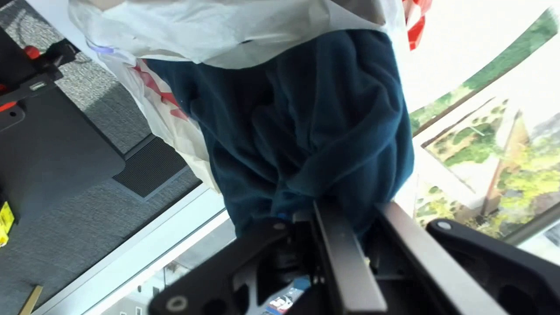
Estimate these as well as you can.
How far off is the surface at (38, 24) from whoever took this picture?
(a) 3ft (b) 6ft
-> a
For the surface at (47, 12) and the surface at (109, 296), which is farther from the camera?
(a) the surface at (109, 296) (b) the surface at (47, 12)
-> a
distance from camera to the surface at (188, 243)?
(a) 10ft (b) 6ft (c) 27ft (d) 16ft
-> b
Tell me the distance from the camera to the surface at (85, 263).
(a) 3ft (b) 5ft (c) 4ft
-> b
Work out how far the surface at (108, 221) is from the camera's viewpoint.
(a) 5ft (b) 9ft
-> a
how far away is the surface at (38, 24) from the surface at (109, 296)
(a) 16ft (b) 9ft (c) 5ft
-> c
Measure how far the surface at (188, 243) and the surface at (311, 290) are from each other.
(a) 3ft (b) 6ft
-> b
